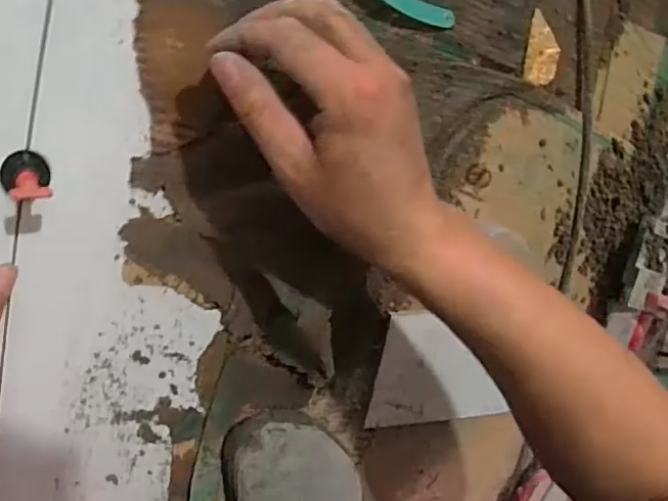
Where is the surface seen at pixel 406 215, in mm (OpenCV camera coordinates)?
(39, -19, 334)

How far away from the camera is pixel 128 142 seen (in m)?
0.395

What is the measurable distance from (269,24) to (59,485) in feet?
1.302

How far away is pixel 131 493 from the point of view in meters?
0.492

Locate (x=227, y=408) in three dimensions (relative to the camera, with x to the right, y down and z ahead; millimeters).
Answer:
(-83, 126, 492)

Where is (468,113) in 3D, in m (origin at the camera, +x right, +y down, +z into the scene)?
(0.114, -0.108, 0.496)

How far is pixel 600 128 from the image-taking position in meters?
0.572

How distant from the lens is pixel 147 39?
0.377 metres

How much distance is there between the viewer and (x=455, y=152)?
50.1 centimetres

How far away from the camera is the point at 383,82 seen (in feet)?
1.016

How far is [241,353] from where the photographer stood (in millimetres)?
474

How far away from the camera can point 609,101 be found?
578 millimetres

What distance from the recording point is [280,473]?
483 mm
